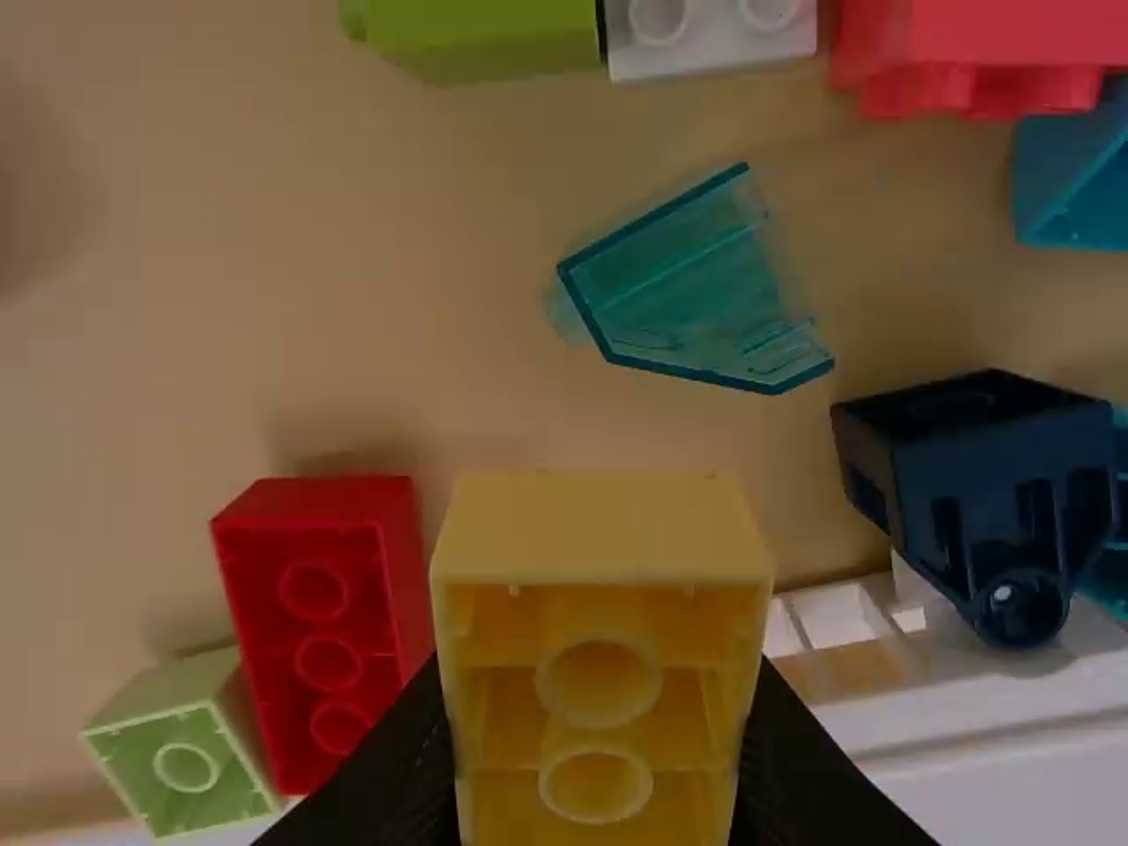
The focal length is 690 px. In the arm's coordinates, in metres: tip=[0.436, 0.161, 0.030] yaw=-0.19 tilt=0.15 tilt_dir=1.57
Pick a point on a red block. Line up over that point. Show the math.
Red block: pixel (326, 617)
Where the gripper would land: (582, 679)
Offset right in the image ~ -0.049 m
Offset up in the image ~ -0.010 m (as if seen from straight overhead; perspective puts the point's pixel above the landing spot)
Image right, in the arm's axes = (cos(yaw), sin(yaw)) = (cos(-0.19), sin(-0.19)) = (0.982, -0.189)
Image up, in the arm's axes = (-sin(yaw), cos(yaw)) = (0.189, 0.982)
Move = offset right * image right + offset up * image up = -0.049 * (0.982, -0.189) + (-0.010) * (0.189, 0.982) = (-0.050, -0.001) m
Target = tip + move = (0.436, 0.161) + (-0.050, -0.001) = (0.386, 0.160) m
Distance to move = sqrt((-0.050)**2 + (-0.001)**2) = 0.050 m
Already lined up (within 0.02 m)? 0.050 >= 0.02, so no
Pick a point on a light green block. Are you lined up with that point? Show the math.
Light green block: pixel (182, 749)
Where the gripper would land: (582, 679)
Offset right in the image ~ -0.088 m
Offset up in the image ~ -0.047 m
Image right, in the arm's axes = (cos(yaw), sin(yaw)) = (cos(-0.19), sin(-0.19)) = (0.982, -0.189)
Image up, in the arm's axes = (-sin(yaw), cos(yaw)) = (0.189, 0.982)
Move = offset right * image right + offset up * image up = -0.088 * (0.982, -0.189) + (-0.047) * (0.189, 0.982) = (-0.095, -0.030) m
Target = tip + move = (0.436, 0.161) + (-0.095, -0.030) = (0.341, 0.131) m
Distance to move = sqrt((-0.095)**2 + (-0.030)**2) = 0.100 m
Lined up (within 0.02 m)? 0.100 >= 0.02, so no
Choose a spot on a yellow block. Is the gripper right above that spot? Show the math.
Yellow block: pixel (600, 531)
Where the gripper would land: (582, 679)
Offset right in the image ~ 0.002 m
Offset up in the image ~ 0.031 m
Image right, in the arm's axes = (cos(yaw), sin(yaw)) = (cos(-0.19), sin(-0.19)) = (0.982, -0.189)
Image up, in the arm's axes = (-sin(yaw), cos(yaw)) = (0.189, 0.982)
Move = offset right * image right + offset up * image up = 0.002 * (0.982, -0.189) + 0.031 * (0.189, 0.982) = (0.008, 0.030) m
Target = tip + move = (0.436, 0.161) + (0.008, 0.030) = (0.444, 0.191) m
Distance to move = sqrt(0.008**2 + 0.030**2) = 0.031 m
Lined up (within 0.02 m)? 0.031 >= 0.02, so no
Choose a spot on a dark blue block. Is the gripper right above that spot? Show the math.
Dark blue block: pixel (979, 496)
Where the gripper would land: (582, 679)
Offset right in the image ~ 0.062 m
Offset up in the image ~ 0.019 m
Image right, in the arm's axes = (cos(yaw), sin(yaw)) = (cos(-0.19), sin(-0.19)) = (0.982, -0.189)
Image up, in the arm's axes = (-sin(yaw), cos(yaw)) = (0.189, 0.982)
Move = offset right * image right + offset up * image up = 0.062 * (0.982, -0.189) + 0.019 * (0.189, 0.982) = (0.064, 0.007) m
Target = tip + move = (0.436, 0.161) + (0.064, 0.007) = (0.500, 0.168) m
Distance to move = sqrt(0.064**2 + 0.007**2) = 0.064 m
Lined up (within 0.02 m)? 0.064 >= 0.02, so no
